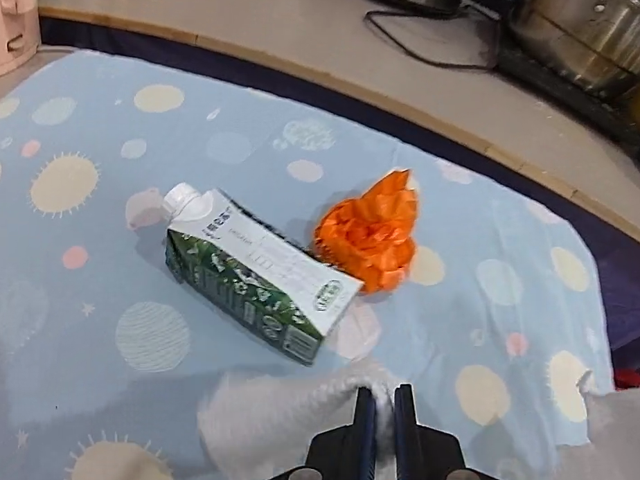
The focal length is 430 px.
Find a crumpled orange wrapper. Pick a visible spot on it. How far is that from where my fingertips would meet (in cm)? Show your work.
Where the fingertips would meet: pixel (384, 396), depth ≈ 13.1 cm
Crumpled orange wrapper: pixel (374, 235), depth ≈ 27.9 cm
Ahead = object depth − fingertip depth = 27.9 − 13.1 = 14.8 cm
Right of the fingertips ≈ -0.7 cm
Down from the fingertips ≈ -6.8 cm
Distance = √(ahead² + right² + down²) = √(14.8² + (-0.7)² + (-6.8)²) = 16.3 cm
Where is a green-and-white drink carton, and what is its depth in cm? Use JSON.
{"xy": [253, 280], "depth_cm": 22.9}
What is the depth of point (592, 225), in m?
0.477
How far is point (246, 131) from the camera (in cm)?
35.9
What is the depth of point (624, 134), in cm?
57.3
